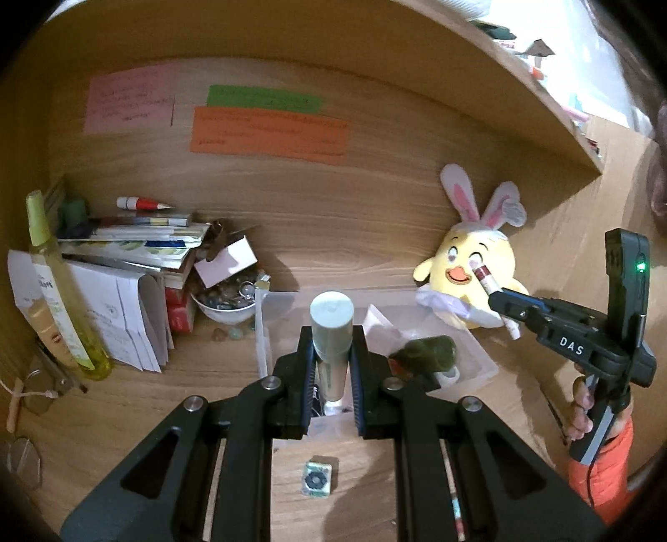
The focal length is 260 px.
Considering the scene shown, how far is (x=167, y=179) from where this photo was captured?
0.273m

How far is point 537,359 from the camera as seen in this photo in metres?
0.327

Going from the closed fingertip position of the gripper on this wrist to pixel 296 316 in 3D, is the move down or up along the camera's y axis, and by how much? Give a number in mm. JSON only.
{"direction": "down", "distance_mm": 24}

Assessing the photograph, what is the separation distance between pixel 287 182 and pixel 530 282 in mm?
435

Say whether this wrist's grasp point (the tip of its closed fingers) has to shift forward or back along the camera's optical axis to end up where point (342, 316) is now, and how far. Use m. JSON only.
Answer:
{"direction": "back", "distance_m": 0.041}

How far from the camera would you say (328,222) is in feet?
1.252

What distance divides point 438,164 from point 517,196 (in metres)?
0.166

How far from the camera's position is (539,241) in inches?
13.19

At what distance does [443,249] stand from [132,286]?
44.3 centimetres

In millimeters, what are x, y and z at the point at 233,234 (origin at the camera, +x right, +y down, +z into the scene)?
(-121, -43, 293)

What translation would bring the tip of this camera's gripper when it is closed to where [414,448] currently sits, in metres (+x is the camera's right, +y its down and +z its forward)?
(0.020, 0.009, -0.082)

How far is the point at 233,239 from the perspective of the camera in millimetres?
287

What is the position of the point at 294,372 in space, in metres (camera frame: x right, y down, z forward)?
(-0.014, 0.036, 0.085)

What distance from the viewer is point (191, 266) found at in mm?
272

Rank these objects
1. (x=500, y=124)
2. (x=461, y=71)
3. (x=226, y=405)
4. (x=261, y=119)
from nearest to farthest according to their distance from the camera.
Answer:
(x=226, y=405) < (x=461, y=71) < (x=261, y=119) < (x=500, y=124)

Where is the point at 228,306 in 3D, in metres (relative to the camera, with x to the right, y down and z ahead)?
(-0.125, 0.043, 0.286)

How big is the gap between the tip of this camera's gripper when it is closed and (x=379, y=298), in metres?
0.216

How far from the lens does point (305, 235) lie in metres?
0.383

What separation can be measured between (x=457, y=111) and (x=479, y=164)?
11.3 centimetres

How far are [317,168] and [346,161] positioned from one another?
4.3 centimetres

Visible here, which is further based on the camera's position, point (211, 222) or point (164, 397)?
point (211, 222)

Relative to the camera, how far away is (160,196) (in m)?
0.280

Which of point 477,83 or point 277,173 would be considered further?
point 277,173

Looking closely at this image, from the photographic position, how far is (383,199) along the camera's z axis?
1.272 feet

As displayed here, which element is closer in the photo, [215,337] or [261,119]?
[261,119]

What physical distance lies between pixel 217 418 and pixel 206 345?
0.869ft

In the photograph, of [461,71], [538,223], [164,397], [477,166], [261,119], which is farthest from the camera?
[477,166]
